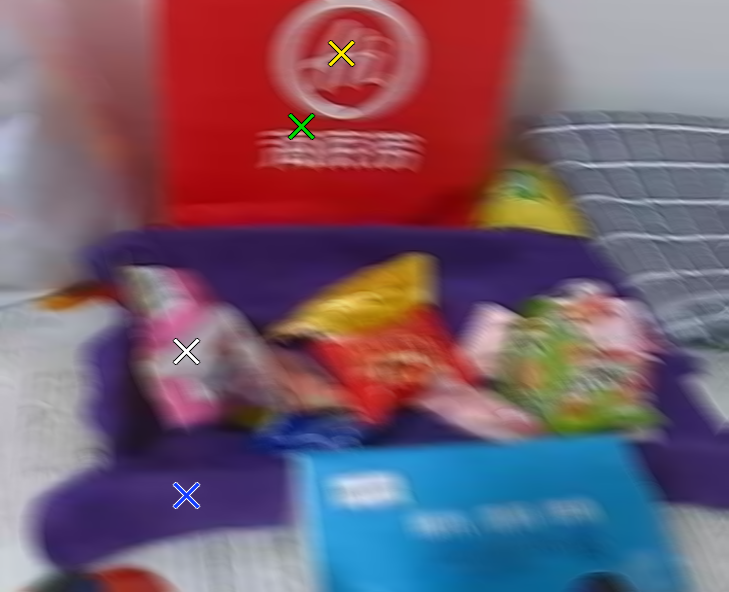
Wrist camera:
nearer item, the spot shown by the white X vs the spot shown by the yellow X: spot shown by the white X
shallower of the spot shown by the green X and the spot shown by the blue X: spot shown by the blue X
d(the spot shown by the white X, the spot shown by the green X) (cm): 20
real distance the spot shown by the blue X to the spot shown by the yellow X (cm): 27
